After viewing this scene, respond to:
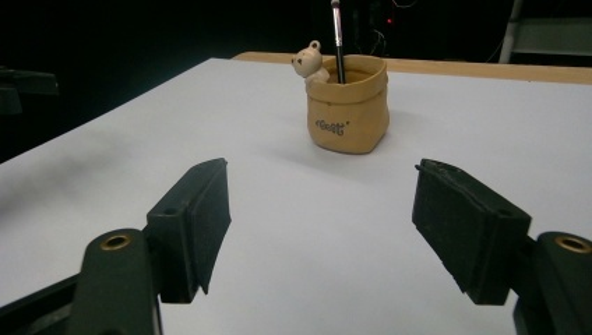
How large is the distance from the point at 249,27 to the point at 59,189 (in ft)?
2.90

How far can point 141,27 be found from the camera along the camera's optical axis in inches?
30.91

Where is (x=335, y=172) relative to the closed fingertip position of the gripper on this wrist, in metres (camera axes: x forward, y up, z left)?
(0.179, 0.002, -0.030)

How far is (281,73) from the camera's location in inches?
21.02

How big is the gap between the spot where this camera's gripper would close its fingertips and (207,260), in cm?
4.9

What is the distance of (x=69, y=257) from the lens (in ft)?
0.90

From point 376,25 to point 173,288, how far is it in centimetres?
203.0

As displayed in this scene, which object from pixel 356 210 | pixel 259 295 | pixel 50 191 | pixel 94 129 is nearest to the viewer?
pixel 259 295

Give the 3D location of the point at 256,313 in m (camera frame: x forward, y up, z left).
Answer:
(0.196, -0.095, 0.025)

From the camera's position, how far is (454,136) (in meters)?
0.30

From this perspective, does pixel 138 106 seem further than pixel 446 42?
No

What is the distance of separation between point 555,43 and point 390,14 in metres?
0.79

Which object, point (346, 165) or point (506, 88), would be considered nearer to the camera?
point (346, 165)

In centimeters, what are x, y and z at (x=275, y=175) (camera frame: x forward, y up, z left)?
(30.7, -0.8, 2.0)

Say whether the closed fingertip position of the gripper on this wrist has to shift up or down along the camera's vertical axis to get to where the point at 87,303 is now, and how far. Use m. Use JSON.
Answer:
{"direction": "down", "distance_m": 0.016}

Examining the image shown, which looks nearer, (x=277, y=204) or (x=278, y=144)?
(x=277, y=204)

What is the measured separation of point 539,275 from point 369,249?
16.8cm

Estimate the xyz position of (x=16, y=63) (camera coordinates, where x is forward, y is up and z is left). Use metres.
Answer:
(0.606, 0.208, 0.560)

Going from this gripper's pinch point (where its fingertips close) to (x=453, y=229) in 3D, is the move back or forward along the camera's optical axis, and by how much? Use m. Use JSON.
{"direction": "back", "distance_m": 0.042}

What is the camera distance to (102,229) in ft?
0.97

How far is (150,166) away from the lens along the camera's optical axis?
372 millimetres

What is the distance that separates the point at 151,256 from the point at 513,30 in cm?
174.4

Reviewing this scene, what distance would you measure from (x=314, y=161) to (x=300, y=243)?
0.337ft

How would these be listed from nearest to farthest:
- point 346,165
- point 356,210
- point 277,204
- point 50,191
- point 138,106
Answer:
point 356,210 < point 277,204 < point 346,165 < point 50,191 < point 138,106

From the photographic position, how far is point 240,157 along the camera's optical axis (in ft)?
1.14

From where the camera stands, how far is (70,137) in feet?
1.62

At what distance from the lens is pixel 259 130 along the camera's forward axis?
0.39 meters
